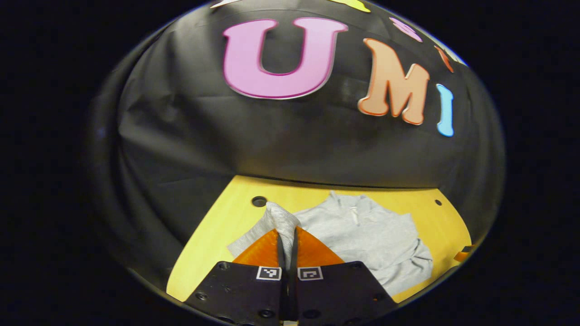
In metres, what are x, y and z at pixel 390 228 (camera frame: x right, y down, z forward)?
(0.275, 0.198, 0.290)

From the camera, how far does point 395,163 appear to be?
0.426 metres

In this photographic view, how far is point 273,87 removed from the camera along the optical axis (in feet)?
0.991

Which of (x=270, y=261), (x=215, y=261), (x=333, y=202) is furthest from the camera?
(x=333, y=202)

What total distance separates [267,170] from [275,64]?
37.0 centimetres

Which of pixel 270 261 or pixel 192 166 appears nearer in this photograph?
pixel 270 261

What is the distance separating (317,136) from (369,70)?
0.270 m

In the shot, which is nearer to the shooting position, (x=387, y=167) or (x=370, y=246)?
(x=370, y=246)

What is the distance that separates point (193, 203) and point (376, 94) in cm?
77.3

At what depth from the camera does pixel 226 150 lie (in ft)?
1.402

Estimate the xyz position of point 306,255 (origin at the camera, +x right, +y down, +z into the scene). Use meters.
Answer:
(0.011, 0.072, 0.084)

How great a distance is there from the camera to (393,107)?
1.043 ft

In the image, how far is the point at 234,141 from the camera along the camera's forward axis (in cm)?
40.3

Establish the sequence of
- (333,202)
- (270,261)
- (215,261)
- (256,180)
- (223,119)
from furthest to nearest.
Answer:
1. (256,180)
2. (333,202)
3. (223,119)
4. (215,261)
5. (270,261)

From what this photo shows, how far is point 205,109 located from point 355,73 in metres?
0.420

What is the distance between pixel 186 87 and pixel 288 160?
1.366ft

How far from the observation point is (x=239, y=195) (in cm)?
44.3

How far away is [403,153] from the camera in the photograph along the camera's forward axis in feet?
1.314

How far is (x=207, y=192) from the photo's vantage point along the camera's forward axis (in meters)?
0.500

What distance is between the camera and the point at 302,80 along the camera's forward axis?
288mm

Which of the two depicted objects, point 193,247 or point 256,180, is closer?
point 193,247

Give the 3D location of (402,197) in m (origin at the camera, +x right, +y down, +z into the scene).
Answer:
(0.471, 0.155, 0.459)

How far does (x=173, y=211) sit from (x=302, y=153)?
596mm
